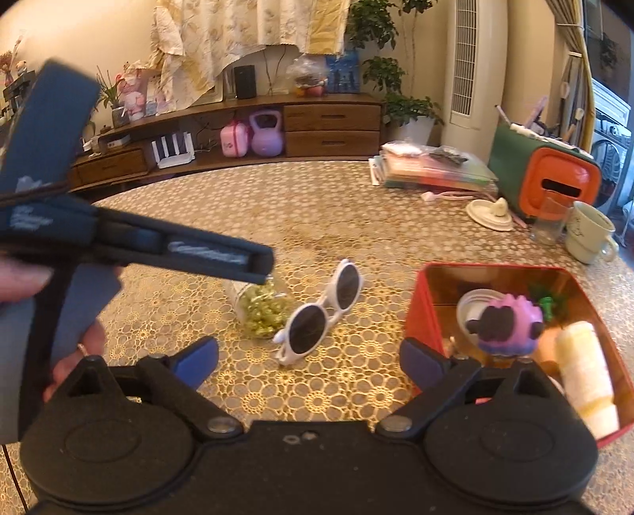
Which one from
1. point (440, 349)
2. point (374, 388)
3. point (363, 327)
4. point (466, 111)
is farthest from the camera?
point (466, 111)

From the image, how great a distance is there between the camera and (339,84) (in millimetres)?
1513

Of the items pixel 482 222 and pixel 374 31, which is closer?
pixel 482 222

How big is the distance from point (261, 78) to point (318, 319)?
1.783 m

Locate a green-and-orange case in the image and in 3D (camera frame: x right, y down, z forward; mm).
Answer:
[551,178], at (383, -146, 336)

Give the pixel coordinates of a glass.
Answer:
(551,220)

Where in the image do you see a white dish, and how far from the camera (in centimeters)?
(489,212), 42.1 centimeters

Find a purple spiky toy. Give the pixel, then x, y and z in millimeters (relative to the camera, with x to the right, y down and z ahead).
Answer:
(507, 323), at (134, 36, 166)

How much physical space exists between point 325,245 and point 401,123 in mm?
1330

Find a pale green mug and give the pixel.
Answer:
[591, 234]

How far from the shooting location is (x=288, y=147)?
1472mm

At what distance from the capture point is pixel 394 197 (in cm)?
45.8

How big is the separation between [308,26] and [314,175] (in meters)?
1.365

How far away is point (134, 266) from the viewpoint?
1.131 feet

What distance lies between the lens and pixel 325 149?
147.8 cm

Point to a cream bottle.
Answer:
(587, 372)

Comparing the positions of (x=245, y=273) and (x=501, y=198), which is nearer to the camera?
(x=245, y=273)

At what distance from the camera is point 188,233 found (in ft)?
0.378

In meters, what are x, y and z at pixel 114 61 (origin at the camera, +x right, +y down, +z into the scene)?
(-1.294, -1.378, 1.238)

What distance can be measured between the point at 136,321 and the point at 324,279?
21.1cm

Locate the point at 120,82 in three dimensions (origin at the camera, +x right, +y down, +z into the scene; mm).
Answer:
(-1223, -1208, 1310)

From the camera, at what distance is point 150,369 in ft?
0.244

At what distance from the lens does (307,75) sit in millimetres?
1321
